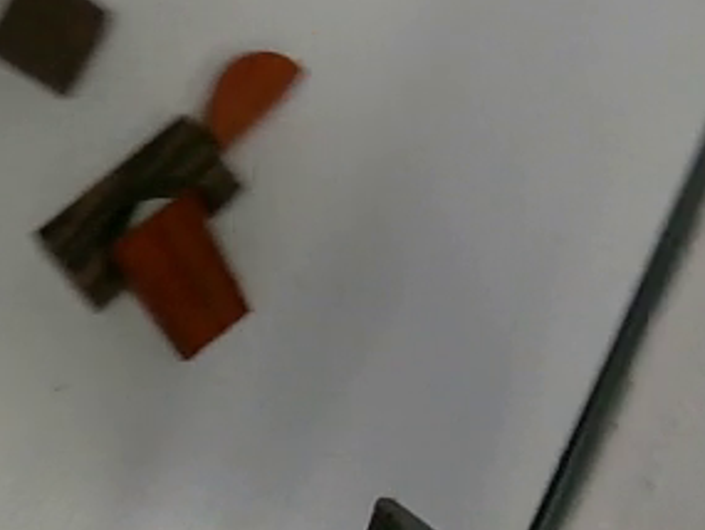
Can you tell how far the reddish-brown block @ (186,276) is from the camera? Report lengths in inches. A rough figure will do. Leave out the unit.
12
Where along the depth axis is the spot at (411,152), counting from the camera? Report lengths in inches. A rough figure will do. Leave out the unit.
13
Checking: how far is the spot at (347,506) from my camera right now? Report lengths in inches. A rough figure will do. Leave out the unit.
13
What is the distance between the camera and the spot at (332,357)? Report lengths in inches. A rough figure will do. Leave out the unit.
13
